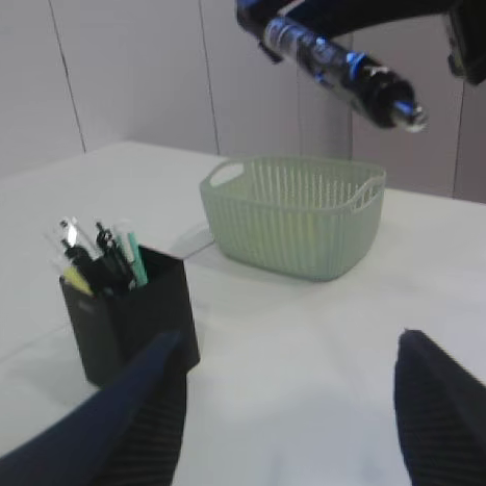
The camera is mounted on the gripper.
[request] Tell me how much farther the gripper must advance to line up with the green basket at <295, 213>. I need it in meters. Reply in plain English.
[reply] To be level with the green basket at <295, 213>, the gripper must still advance 0.40 m.
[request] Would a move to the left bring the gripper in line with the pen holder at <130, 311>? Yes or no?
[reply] Yes.
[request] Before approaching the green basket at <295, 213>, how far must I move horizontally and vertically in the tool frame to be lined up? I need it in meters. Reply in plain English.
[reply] To center the green basket at <295, 213> on the tool axis, the gripper moves 0.01 m to the right and 0.10 m down.
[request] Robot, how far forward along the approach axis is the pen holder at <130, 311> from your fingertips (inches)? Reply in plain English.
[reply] The approach depth from the fingertips to the pen holder at <130, 311> is about 9 in.
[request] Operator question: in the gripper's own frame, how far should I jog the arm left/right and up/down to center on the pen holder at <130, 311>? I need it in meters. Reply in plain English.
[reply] Aligning the claw with the pen holder at <130, 311> in the gripper's frame takes 0.12 m to the left and 0.12 m down.
